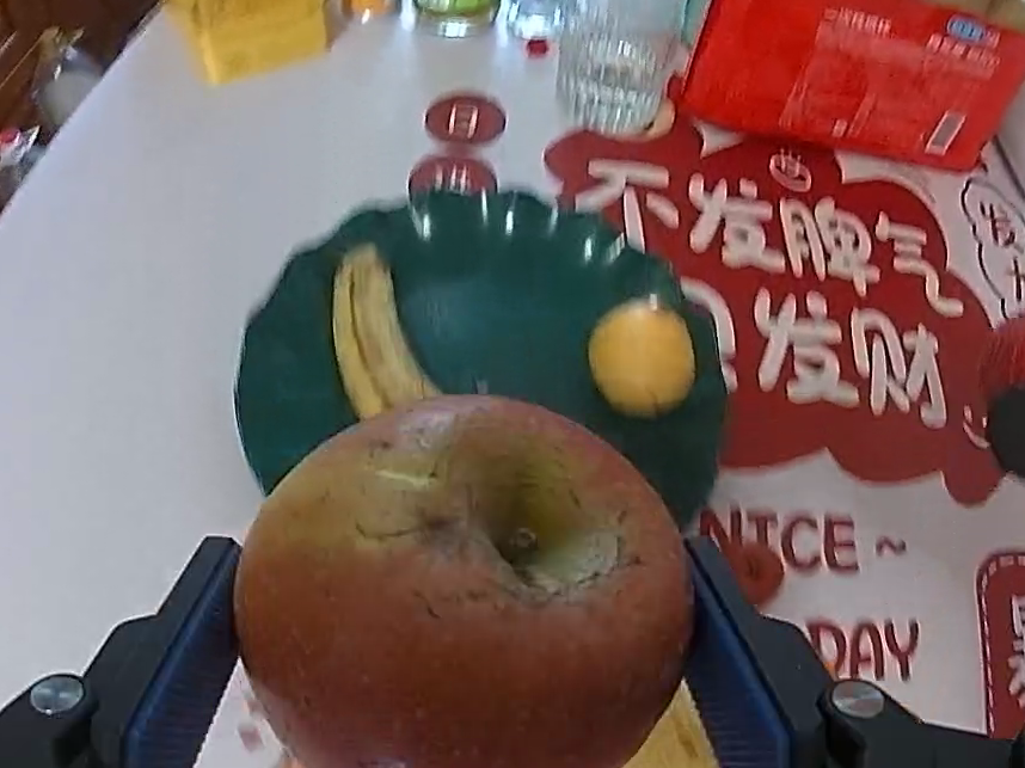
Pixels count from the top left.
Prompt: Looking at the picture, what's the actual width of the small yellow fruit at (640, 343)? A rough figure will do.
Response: 52 millimeters

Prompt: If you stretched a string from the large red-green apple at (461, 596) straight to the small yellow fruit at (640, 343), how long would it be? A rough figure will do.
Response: 270 millimeters

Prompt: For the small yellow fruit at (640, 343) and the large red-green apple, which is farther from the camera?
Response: The small yellow fruit

